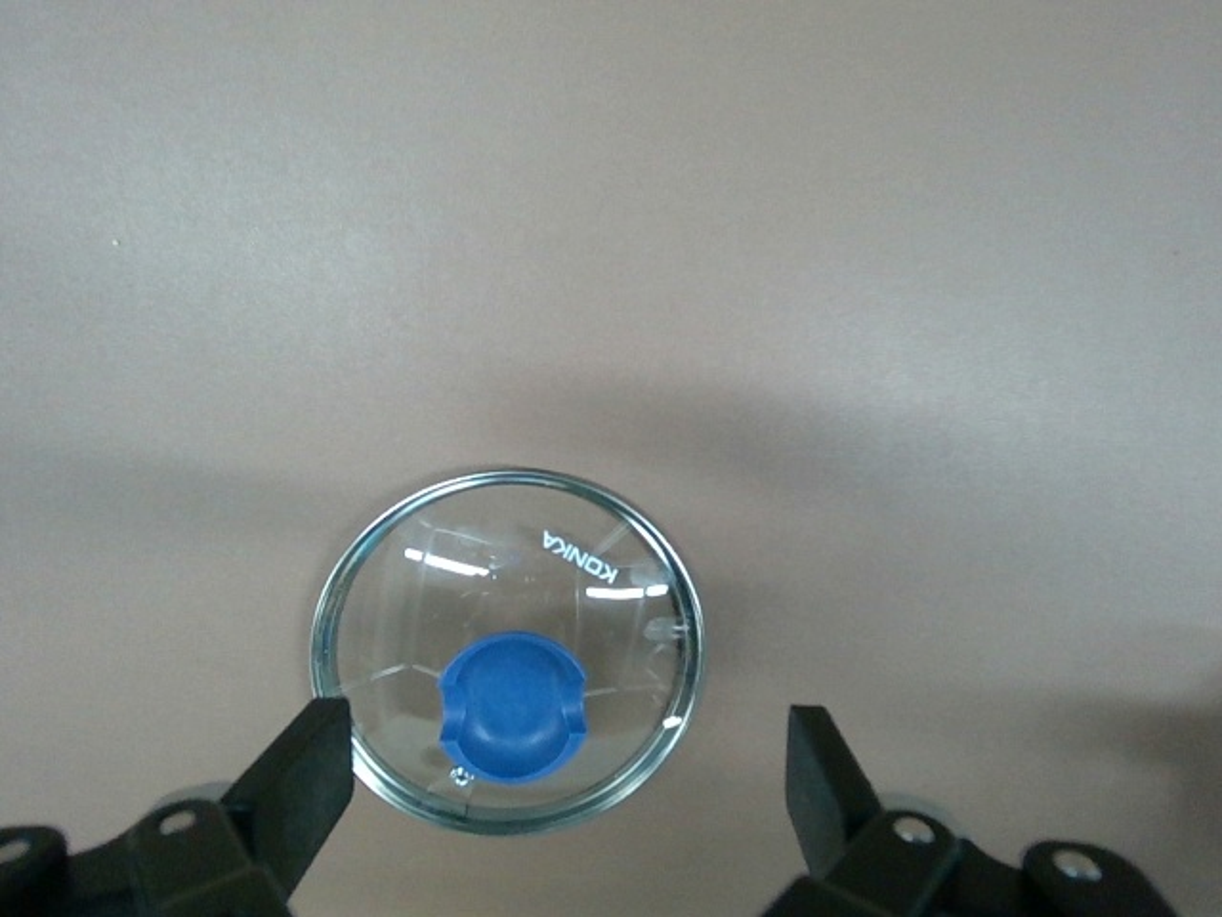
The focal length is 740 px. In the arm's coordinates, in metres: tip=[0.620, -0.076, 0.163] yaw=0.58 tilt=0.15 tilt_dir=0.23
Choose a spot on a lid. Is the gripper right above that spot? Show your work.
Lid: pixel (503, 591)
Where the gripper would land: (541, 556)
Error right in the image ≈ -0.018 m
Error up in the image ≈ -0.015 m
Image right, in the arm's axes = (cos(yaw), sin(yaw)) = (cos(0.58), sin(0.58)) = (0.836, 0.548)
Image up, in the arm's axes = (-sin(yaw), cos(yaw)) = (-0.548, 0.836)
Move = error right * image right + error up * image up = -0.018 * (0.836, 0.548) + (-0.015) * (-0.548, 0.836) = (-0.007, -0.022) m
Goal = tip + move = (0.620, -0.076) + (-0.007, -0.022) = (0.613, -0.098) m
Length of the move = sqrt((-0.007)^2 + (-0.022)^2) = 0.023 m
Lined up (within 0.02 m)? 0.023 >= 0.02, so no
